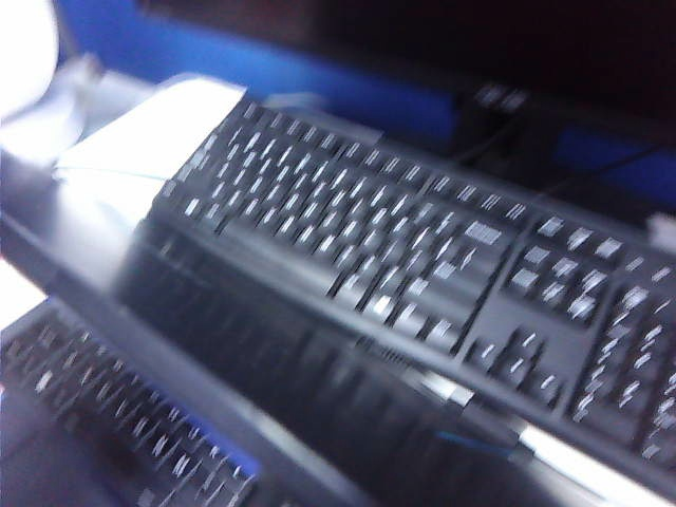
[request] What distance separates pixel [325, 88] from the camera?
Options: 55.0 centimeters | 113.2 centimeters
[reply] 55.0 centimeters
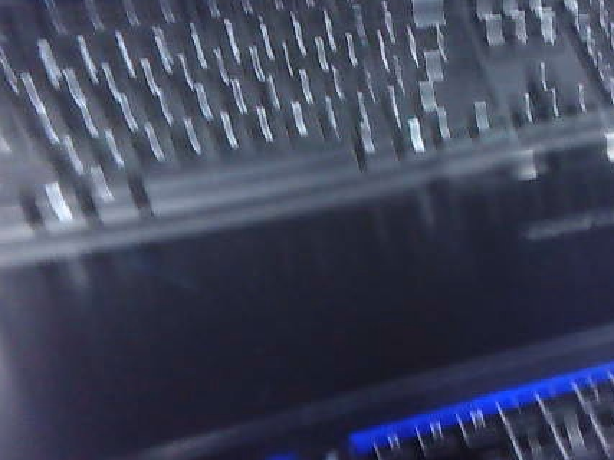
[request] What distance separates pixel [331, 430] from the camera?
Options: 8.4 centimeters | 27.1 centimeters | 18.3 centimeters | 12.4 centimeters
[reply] 27.1 centimeters
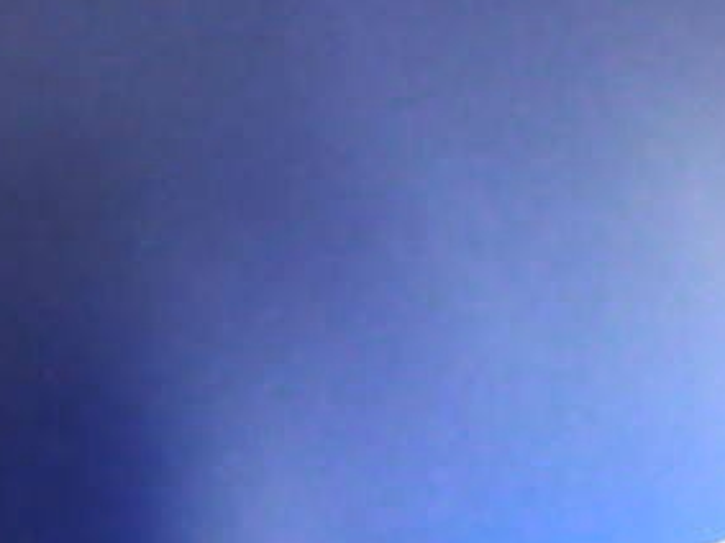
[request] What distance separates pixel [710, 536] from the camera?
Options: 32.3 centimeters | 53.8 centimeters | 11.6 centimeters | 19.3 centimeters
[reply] 11.6 centimeters
